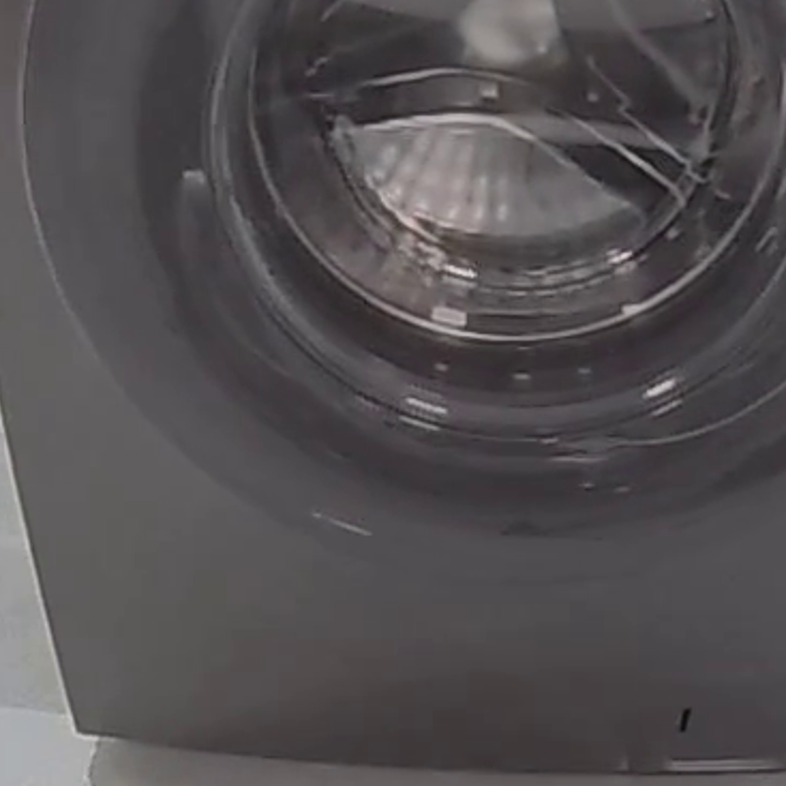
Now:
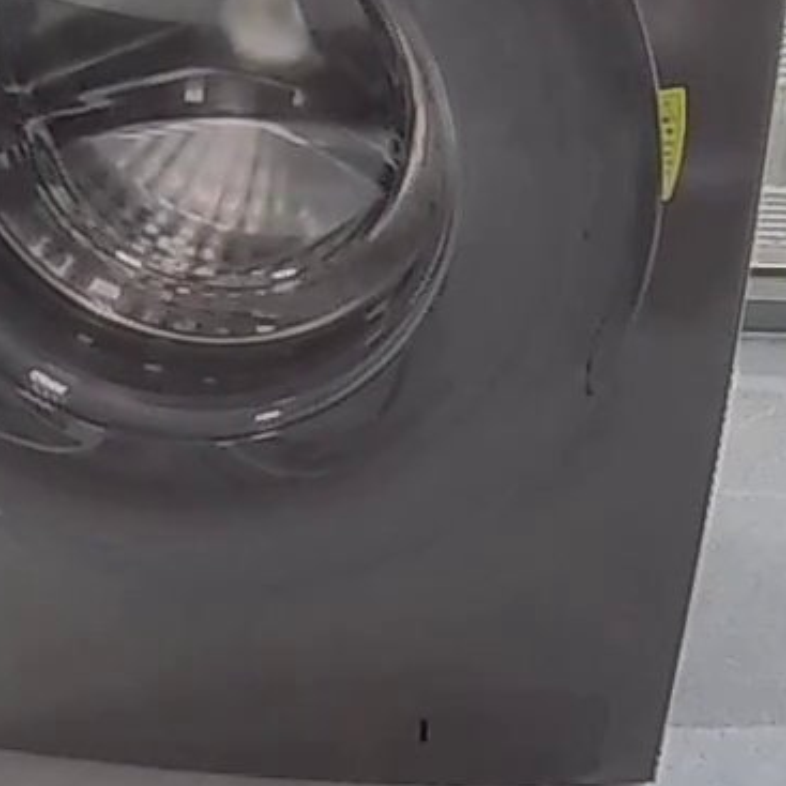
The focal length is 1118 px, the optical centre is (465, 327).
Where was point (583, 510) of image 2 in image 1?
out of view
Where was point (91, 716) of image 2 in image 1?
[346, 718]
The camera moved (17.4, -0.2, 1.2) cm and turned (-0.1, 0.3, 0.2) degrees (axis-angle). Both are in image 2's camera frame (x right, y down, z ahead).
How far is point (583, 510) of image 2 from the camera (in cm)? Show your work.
In image 1: out of view, so can't triangulate
Estimated depth ≈ 62.9 cm
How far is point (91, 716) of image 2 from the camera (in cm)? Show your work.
In image 1: (346, 718)
Lens distortion: too large to triangulate
Estimated depth ≈ 72.5 cm
